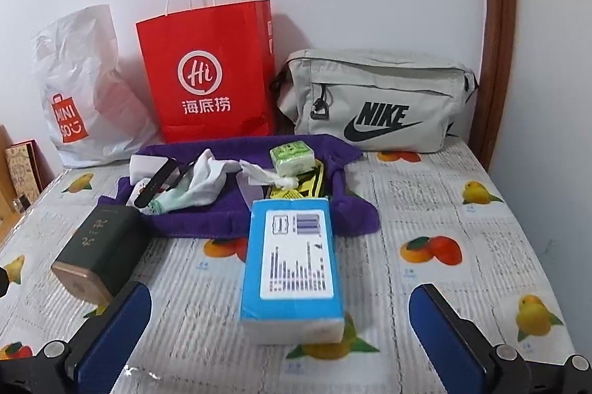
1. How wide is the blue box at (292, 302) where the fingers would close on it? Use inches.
about 3 in
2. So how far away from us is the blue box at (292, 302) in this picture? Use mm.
about 252 mm
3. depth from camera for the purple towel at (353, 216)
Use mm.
about 377 mm
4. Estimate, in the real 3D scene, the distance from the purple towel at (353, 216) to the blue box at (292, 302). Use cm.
about 16 cm
